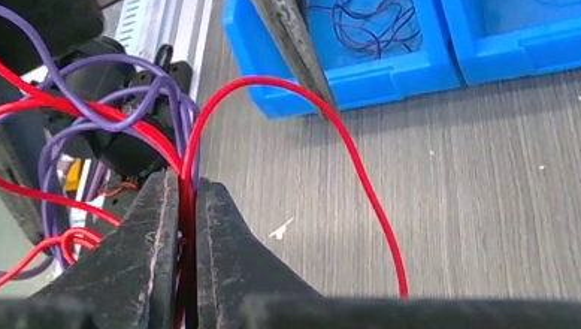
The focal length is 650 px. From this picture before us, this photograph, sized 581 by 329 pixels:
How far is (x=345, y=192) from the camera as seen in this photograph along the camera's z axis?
50.0 centimetres

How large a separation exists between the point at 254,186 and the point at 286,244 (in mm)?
63

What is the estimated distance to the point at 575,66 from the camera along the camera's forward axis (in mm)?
450

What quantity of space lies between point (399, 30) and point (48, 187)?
0.411m

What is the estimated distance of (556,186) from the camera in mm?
439

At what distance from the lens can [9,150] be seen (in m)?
0.175

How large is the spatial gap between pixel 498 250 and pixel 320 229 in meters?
0.124

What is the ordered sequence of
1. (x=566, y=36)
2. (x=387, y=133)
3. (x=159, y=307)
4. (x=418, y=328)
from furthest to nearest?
(x=387, y=133) > (x=566, y=36) > (x=159, y=307) > (x=418, y=328)

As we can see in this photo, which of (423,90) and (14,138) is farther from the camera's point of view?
(423,90)

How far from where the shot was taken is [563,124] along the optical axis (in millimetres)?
455

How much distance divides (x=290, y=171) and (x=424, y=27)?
0.525ft

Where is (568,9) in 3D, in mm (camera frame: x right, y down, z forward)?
(198, -113, 488)

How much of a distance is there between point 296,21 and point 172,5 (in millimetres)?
561

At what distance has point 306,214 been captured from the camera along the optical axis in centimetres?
50.7

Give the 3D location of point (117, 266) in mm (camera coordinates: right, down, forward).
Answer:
(-24, 14, 89)

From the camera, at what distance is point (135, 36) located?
0.699m

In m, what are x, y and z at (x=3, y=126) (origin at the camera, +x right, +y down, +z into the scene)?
(-0.081, -0.011, 0.172)

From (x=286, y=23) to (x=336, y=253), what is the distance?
0.327 meters

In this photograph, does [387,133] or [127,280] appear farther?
[387,133]

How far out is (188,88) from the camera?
62.4 centimetres

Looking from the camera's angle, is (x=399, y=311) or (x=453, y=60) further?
(x=453, y=60)

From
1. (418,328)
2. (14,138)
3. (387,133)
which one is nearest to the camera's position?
(418,328)

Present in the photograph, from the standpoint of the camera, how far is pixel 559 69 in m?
0.452
